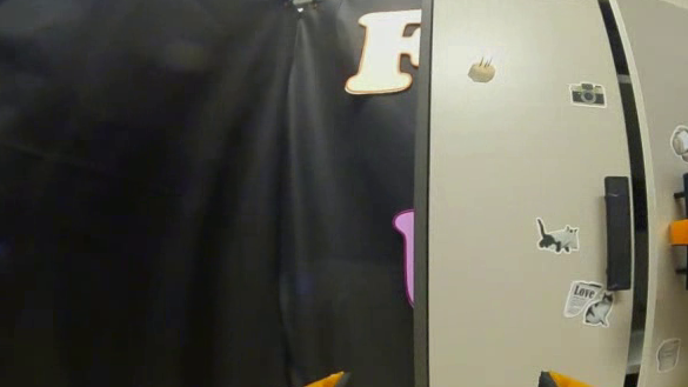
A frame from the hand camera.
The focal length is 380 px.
> what is distance of the beige double-door shoe cabinet located at (507, 135) to the camera
Report lengths in cm. Tell me briefly.
I'd estimate 40.5 cm.
> So how far away from us is the surface at (160, 173) in this picture, in cm? Tell me briefly.
I'd estimate 57.3 cm.
> Could you check if the surface at (144, 120) is closer to the camera than 90 cm? (Y/N)
Y
> Which is at a greater distance from the camera, the surface at (161, 175) or the surface at (271, 313)? Tell me briefly.
The surface at (271, 313), by depth.
> How far are the surface at (161, 175) and the beige double-door shoe cabinet located at (507, 135) from each other, in cm? Tell me briefly.
Just about 52.7 cm.
> Along the viewing direction, how far away is the surface at (603, 60), in cm? Tell me briefly.
38.2 cm.
> depth from camera for the surface at (533, 117)
Report lengths in cm. Tell me briefly.
Maybe 40.0 cm.
